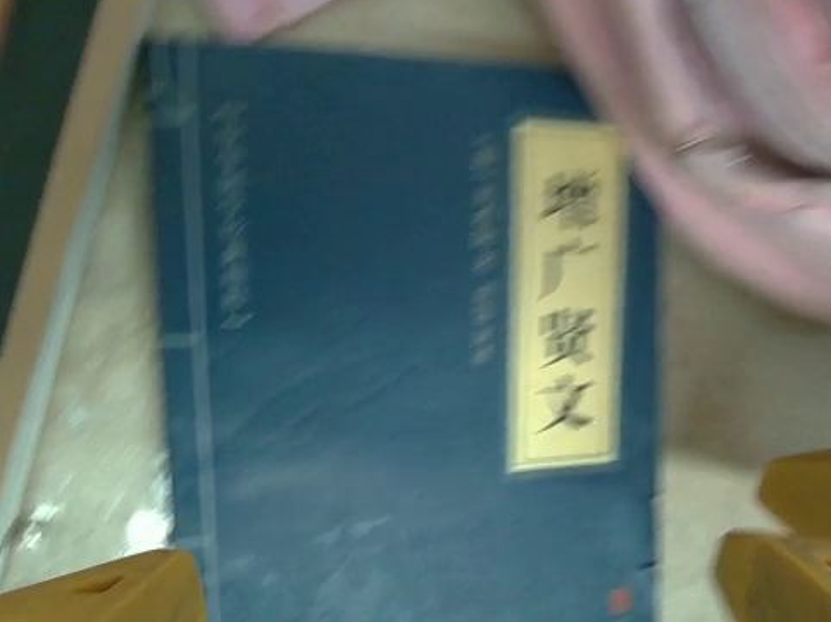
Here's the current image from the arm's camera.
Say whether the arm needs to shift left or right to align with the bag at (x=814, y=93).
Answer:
right
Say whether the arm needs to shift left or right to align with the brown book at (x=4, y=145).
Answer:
left
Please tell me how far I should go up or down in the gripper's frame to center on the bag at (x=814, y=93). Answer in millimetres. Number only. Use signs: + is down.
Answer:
-54
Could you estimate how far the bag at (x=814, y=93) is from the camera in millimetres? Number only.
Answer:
151
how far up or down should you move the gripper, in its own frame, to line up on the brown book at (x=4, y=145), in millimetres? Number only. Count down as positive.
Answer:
-47
